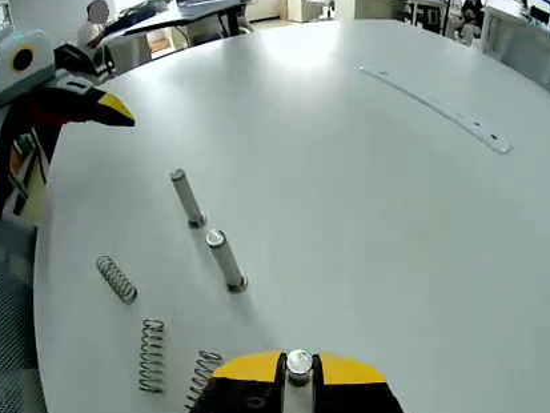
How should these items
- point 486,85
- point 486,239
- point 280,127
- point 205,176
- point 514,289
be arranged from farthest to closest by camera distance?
point 486,85
point 280,127
point 205,176
point 486,239
point 514,289

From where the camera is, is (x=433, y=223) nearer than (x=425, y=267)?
No

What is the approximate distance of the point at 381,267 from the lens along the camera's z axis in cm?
20.2

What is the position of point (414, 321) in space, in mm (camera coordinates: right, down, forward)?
(98, 80, 169)

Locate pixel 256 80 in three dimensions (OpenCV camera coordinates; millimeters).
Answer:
(-34, -216, 451)

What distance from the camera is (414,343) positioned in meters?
0.16

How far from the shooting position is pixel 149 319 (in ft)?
0.61

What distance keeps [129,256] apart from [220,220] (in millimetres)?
90

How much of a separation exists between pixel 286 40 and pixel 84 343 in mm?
725

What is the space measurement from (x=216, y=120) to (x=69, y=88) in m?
0.20

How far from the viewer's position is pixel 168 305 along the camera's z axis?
194mm

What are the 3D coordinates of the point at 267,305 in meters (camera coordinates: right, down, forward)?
(-0.006, 0.069, 0.190)

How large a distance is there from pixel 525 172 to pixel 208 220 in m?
0.39

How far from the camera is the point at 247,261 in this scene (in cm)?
21.6

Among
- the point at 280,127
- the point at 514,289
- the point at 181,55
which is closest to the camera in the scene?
the point at 514,289

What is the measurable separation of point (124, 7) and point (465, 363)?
450.3cm

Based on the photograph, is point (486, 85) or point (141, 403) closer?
point (141, 403)

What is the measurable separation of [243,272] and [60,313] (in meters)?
0.18

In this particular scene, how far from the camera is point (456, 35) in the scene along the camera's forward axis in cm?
288.2

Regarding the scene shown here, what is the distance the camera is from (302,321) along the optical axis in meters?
0.18

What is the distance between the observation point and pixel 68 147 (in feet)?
1.27

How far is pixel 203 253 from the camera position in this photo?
224mm
